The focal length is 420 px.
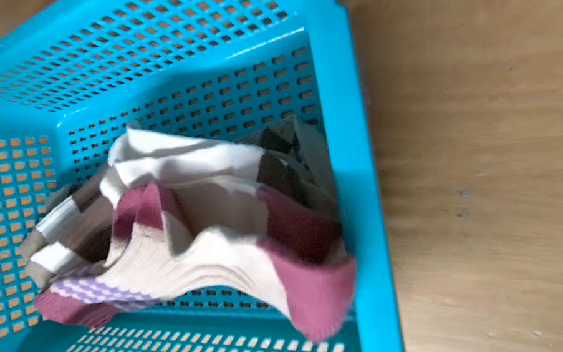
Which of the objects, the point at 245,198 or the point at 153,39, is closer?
the point at 245,198

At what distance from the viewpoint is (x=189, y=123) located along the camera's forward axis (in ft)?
1.047

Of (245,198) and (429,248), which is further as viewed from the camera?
(429,248)

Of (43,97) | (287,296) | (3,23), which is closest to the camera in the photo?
(287,296)

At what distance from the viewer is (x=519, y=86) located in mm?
245

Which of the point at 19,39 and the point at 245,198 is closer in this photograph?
the point at 245,198

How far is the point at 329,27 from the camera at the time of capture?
0.171m

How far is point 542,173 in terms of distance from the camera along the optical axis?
0.245 m

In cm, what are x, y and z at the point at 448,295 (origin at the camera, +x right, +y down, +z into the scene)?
(9.2, 6.5, 26.6)

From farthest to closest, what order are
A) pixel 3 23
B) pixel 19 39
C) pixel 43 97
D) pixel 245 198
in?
1. pixel 3 23
2. pixel 43 97
3. pixel 19 39
4. pixel 245 198

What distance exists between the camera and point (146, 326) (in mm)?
329

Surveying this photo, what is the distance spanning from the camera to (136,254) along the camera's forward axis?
0.803ft

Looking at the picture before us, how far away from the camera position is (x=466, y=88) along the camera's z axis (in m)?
0.253

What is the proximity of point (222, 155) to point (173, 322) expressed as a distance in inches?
6.29

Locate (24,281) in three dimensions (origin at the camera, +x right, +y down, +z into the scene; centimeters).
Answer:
(-22.9, 8.8, 33.1)

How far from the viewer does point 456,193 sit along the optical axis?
0.260 metres

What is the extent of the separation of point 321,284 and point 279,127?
13.9 cm

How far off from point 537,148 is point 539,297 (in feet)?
0.238

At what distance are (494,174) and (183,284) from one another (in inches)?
6.95

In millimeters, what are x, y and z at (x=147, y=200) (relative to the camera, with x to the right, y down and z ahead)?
(-84, 14, 248)

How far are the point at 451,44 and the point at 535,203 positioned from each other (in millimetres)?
89

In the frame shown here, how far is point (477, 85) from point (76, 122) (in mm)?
316

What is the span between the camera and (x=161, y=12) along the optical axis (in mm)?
238
